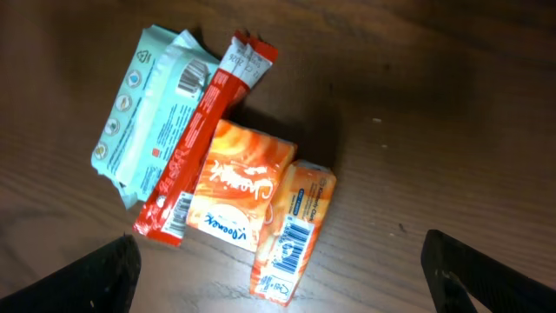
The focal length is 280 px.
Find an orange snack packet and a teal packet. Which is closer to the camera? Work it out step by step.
Orange snack packet: pixel (298, 208), depth ~ 14.5 cm
Teal packet: pixel (172, 68), depth ~ 19.1 cm
Comparison: 14.5 < 19.1
Answer: orange snack packet
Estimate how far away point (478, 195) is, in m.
0.175
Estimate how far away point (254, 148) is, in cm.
17.5
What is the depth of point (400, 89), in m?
0.183
